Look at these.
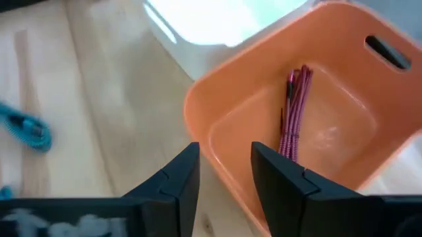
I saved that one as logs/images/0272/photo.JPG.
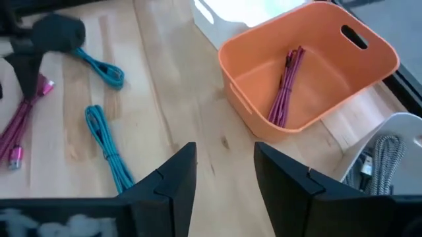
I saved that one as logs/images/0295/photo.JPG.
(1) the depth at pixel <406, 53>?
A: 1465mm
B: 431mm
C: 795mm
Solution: A
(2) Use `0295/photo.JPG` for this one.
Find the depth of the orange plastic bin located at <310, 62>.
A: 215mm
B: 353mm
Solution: B
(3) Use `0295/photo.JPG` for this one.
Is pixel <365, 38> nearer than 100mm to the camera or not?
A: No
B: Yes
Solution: A
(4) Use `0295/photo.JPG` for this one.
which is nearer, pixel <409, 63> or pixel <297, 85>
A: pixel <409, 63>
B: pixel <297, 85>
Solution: B
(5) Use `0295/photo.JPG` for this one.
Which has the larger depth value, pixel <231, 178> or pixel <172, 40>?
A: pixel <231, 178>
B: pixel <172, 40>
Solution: B
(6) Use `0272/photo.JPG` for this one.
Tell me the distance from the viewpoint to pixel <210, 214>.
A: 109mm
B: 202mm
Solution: B
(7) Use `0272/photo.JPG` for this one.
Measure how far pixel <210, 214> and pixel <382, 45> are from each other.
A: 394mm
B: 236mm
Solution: B
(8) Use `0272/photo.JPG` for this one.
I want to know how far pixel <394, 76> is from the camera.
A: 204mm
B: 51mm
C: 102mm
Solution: A
